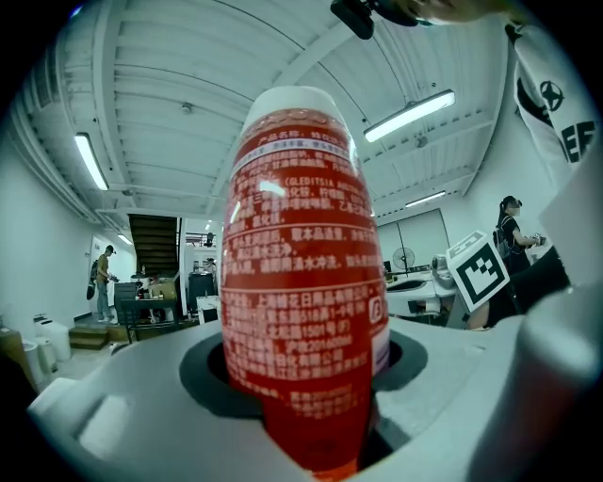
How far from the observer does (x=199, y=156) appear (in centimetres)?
158.8

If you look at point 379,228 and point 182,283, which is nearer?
point 182,283

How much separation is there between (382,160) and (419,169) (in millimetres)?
1294

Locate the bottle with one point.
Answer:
[306, 274]

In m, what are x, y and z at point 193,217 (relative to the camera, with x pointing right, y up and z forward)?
(-2.571, 0.571, 2.856)

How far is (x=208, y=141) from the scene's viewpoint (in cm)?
140.4

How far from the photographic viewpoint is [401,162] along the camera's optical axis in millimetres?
2183

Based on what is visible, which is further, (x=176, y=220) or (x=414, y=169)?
(x=176, y=220)

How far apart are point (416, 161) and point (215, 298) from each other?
4808 millimetres

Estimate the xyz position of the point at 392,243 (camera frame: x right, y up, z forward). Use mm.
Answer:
(3591, -53, 5137)

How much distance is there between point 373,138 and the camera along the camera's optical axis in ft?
4.364

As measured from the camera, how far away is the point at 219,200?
282.3 cm

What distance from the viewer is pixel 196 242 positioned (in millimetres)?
7301

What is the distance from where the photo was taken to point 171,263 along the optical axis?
3.401 m

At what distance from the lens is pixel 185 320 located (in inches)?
88.52

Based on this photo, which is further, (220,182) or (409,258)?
(409,258)

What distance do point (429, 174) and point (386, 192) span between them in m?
1.172

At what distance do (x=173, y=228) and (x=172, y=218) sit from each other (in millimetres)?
292
